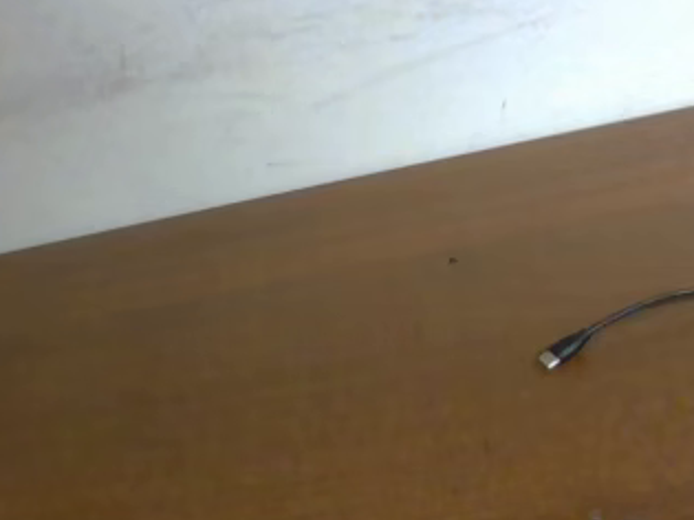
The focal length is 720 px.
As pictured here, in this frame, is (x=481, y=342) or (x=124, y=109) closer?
(x=481, y=342)

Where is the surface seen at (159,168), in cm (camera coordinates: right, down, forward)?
(-16.5, -8.0, 62.0)

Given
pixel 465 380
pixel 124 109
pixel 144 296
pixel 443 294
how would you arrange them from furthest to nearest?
pixel 124 109 → pixel 144 296 → pixel 443 294 → pixel 465 380

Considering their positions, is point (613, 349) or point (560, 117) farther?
point (560, 117)

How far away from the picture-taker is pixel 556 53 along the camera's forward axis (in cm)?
59.4

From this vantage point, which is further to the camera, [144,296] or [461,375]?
[144,296]

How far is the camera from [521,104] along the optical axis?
2.013 ft

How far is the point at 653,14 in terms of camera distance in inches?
23.00

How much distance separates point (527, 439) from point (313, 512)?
0.331 feet

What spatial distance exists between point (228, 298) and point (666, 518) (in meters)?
0.295

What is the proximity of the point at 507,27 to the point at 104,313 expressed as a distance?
37.8cm

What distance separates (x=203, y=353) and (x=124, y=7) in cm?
29.5

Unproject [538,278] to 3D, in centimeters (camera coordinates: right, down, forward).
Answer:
(11.1, 1.2, 43.5)

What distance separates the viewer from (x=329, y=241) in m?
0.528

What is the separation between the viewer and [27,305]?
1.743 feet

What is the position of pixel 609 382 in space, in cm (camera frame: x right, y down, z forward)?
(12.2, 5.8, 34.8)

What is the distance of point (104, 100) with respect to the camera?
23.12 inches

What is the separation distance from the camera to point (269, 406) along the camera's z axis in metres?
0.376

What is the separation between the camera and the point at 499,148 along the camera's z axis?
613mm

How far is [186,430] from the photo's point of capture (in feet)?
1.215

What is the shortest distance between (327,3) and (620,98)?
252 millimetres

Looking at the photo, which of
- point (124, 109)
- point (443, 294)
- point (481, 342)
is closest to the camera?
point (481, 342)
